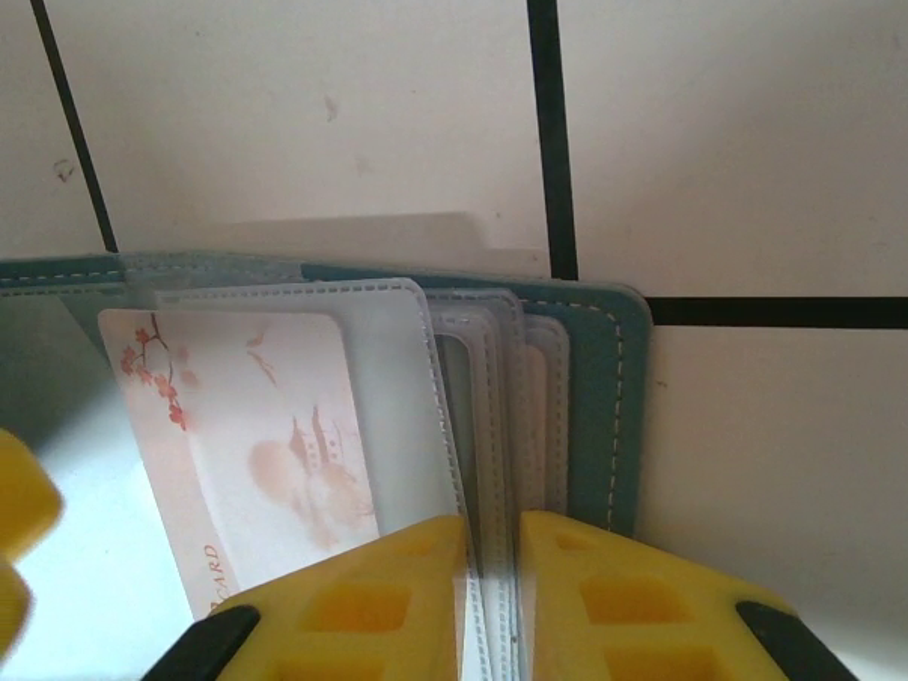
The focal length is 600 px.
How far past the fingertips, in the pointing direction, is the pale credit card located at (256, 440) in centimetres? Return JSON.
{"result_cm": 1.6}
If the gripper were to line up with the pale credit card located at (256, 440), would it shift left or right? Return JSON.
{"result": "left"}
vertical offset, wrist-cam image, gripper line to the pale credit card located at (256, 440)
Answer in centimetres. Return JSON. Use signs: + is down.
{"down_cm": -0.8}
